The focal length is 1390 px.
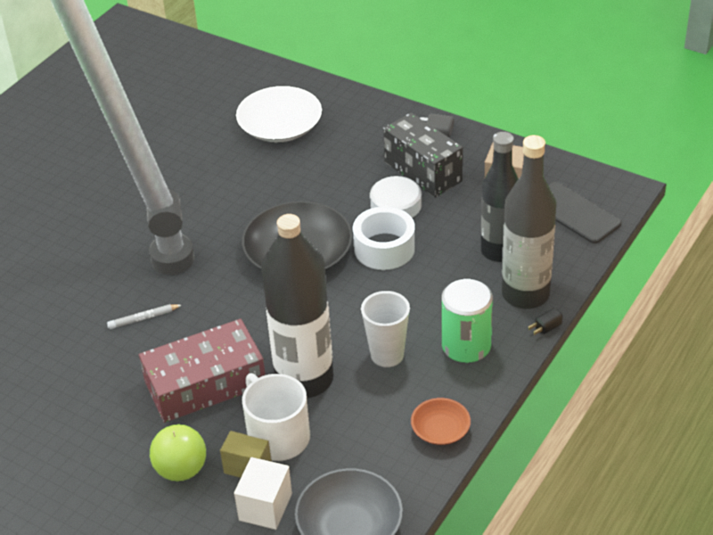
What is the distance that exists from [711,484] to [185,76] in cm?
121.9

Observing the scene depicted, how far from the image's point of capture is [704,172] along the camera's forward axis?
11.544ft

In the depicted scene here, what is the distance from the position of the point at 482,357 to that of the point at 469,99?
1.80 m

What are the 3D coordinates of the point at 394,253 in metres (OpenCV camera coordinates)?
(0.061, -0.022, 2.226)

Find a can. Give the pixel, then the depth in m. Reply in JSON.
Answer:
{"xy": [397, 195], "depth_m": 2.324}

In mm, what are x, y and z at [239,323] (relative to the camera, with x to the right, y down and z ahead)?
(-176, 84, 2089)

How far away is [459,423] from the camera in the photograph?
2000 millimetres

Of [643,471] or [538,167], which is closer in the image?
[643,471]

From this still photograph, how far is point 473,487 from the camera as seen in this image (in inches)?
111.72

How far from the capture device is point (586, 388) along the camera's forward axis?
137.5 centimetres

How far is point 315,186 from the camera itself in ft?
7.89

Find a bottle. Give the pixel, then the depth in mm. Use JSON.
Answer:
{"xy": [528, 233], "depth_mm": 2059}

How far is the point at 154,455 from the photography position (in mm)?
1920

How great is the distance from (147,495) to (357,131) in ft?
2.80

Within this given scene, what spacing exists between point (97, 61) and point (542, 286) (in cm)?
74.8

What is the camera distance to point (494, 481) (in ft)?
9.34

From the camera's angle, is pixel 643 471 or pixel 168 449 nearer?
pixel 643 471

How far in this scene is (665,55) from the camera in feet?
12.76

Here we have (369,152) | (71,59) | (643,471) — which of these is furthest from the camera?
(71,59)
